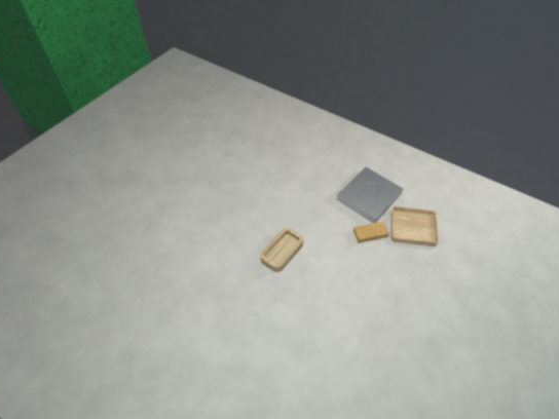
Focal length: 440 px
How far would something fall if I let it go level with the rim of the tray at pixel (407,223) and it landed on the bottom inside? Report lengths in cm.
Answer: roughly 1.7 cm
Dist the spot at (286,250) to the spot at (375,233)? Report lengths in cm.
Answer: roughly 22.3 cm
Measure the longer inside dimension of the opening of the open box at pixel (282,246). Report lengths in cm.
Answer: roughly 9.0 cm
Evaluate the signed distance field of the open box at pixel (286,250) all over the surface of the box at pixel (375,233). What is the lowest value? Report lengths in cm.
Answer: roughly 13.1 cm
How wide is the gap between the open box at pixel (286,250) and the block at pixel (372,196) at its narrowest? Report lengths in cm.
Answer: roughly 15.9 cm
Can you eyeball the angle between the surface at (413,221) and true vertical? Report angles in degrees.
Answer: roughly 90°
